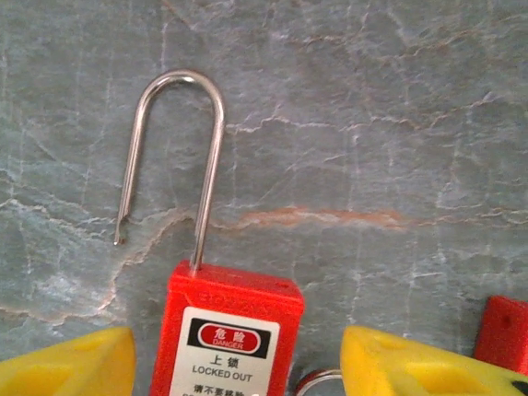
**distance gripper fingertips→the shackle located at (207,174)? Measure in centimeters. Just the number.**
5.2

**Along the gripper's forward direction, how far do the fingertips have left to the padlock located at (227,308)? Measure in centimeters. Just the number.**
0.8

